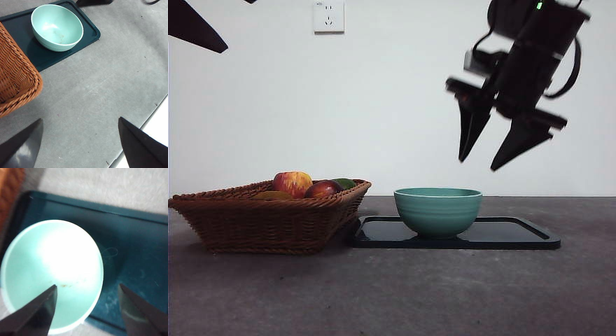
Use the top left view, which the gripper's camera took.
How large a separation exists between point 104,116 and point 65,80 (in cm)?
12.5

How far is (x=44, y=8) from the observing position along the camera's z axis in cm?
37.9

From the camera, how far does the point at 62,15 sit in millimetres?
408

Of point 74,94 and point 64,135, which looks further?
point 74,94

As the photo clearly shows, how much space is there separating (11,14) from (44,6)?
3.59 inches

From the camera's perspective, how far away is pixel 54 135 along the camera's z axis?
31.5 centimetres

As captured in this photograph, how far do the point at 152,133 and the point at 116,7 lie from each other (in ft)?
1.467

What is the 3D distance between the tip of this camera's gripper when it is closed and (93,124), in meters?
0.241

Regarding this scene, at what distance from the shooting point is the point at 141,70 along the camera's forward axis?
0.491 m

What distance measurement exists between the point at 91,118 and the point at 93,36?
0.806 ft

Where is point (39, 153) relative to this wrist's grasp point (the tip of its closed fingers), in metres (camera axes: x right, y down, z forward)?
(-0.080, 0.098, 0.169)

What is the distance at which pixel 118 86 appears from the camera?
0.430 meters

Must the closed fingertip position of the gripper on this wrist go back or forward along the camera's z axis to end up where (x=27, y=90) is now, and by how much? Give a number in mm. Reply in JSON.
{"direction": "forward", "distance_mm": 156}

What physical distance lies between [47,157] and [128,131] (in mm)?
242

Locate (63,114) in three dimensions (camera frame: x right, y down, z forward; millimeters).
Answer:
(-44, 64, 340)

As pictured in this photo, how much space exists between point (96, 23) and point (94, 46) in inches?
3.81

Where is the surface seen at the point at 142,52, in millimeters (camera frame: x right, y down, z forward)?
(192, -103, 529)

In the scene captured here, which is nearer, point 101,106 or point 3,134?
point 3,134

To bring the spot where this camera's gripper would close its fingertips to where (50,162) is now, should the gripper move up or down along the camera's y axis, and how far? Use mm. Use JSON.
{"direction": "down", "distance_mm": 115}

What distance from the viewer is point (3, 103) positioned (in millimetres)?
280

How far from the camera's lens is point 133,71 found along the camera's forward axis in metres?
0.475

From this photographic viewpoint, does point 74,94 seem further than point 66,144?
Yes

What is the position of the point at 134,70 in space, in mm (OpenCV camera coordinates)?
(150, -39, 478)

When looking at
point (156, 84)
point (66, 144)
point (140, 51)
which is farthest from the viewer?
point (140, 51)

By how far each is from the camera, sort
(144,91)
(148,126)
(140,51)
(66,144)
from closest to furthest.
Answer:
1. (66,144)
2. (148,126)
3. (144,91)
4. (140,51)

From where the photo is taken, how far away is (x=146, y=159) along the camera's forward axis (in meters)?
0.080

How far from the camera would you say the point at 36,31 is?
33.6 centimetres
